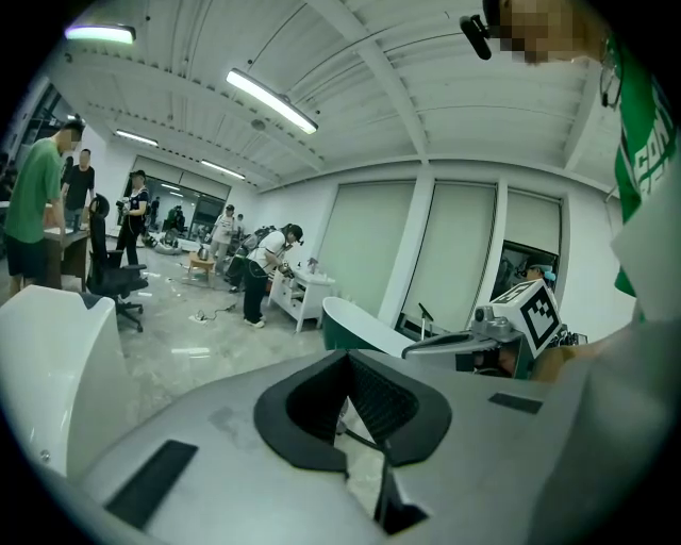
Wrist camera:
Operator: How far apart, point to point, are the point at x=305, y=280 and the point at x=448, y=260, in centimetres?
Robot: 177.7
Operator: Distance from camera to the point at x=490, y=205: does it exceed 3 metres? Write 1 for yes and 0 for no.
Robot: 0
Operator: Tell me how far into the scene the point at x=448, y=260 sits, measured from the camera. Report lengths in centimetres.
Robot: 167.0
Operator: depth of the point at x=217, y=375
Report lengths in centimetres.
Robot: 94.1
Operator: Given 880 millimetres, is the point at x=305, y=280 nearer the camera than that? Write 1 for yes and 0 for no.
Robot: 0
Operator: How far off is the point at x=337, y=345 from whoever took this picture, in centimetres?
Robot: 140.6
